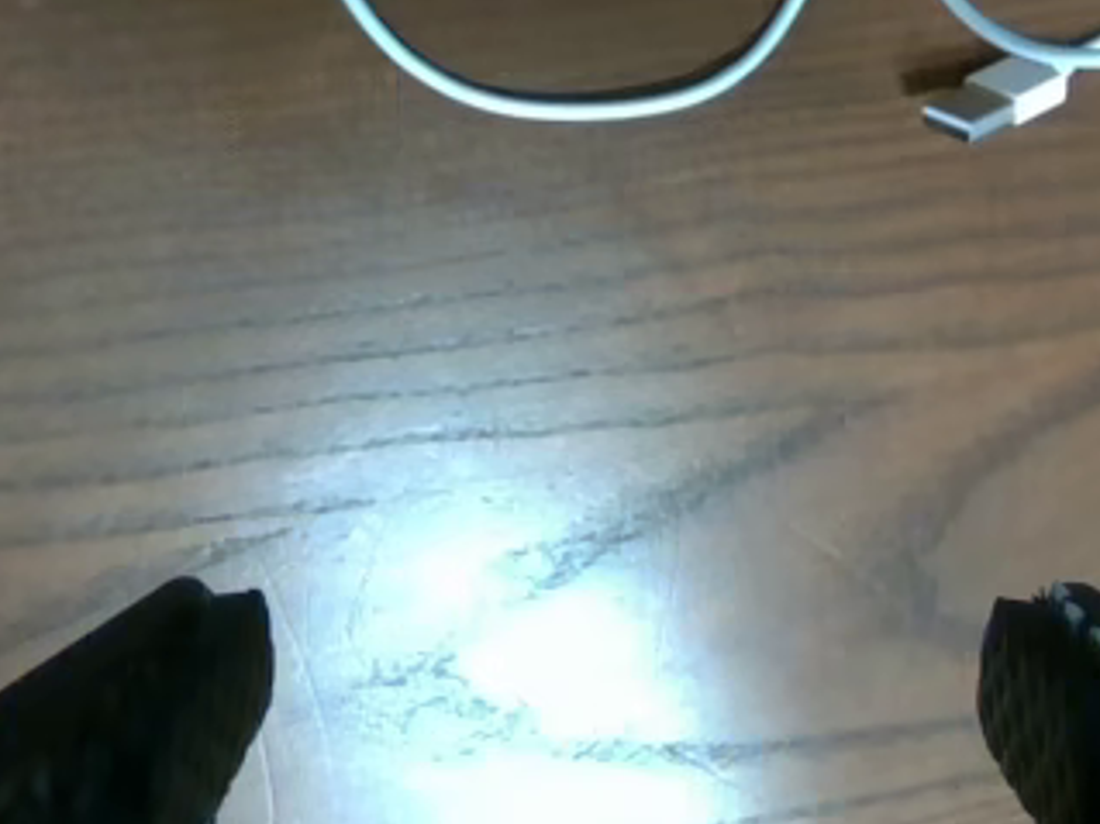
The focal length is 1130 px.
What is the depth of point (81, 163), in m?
0.19
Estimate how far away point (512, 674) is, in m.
0.22
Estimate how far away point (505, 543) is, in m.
0.21
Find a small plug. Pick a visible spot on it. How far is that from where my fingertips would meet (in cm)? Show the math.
Where the fingertips would meet: pixel (621, 650), depth ≈ 9.5 cm
Small plug: pixel (1012, 94), depth ≈ 21.5 cm
Forward = object depth - fingertip depth = 21.5 - 9.5 = 12.0 cm
Right of the fingertips ≈ 7.4 cm
Down from the fingertips ≈ -6.4 cm
Total distance = √(forward² + right² + down²) = √(12.0² + 7.4² + (-6.4)²) = 15.5 cm
